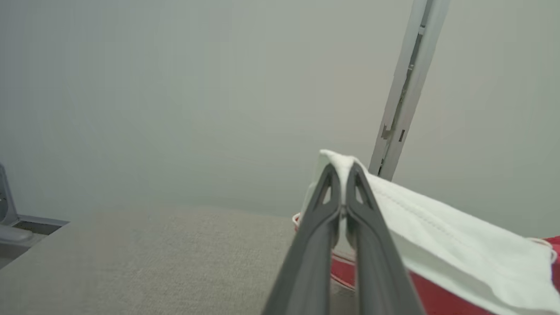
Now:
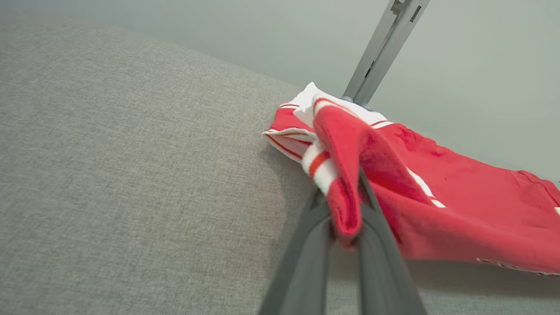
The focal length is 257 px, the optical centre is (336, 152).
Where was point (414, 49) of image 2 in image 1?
[409, 159]
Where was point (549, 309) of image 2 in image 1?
out of view
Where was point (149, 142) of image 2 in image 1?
[217, 306]
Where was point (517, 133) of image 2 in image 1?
[534, 206]
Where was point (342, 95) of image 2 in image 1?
hidden
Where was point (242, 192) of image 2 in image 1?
out of view
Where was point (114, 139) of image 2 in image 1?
[195, 309]
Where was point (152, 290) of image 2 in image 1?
out of view
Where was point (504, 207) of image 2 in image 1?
hidden
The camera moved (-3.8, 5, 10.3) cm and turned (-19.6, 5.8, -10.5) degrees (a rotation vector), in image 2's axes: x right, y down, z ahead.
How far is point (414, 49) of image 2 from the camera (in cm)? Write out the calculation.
In image 1: (409, 159)
Lens distortion: small
Without the rotation = (409, 159) rotated by (19.6, -5.8, 10.5) degrees = (390, 81)
Disparity in y = 81 - 49 = 32 px
Pixels from centre = 81 - 152 = -71 px
Depth = (focal length × move down - pixels from centre × move ahead) / disparity = (257 × 5 - (-71) × 10.3) / 32 = (1285 - (-731.3)) / 32 = 2016.3 / 32 = 63.0 cm
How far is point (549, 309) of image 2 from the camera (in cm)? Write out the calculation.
In image 1: out of view, so can't triangulate
Depth by eye ≈ 23.3 cm
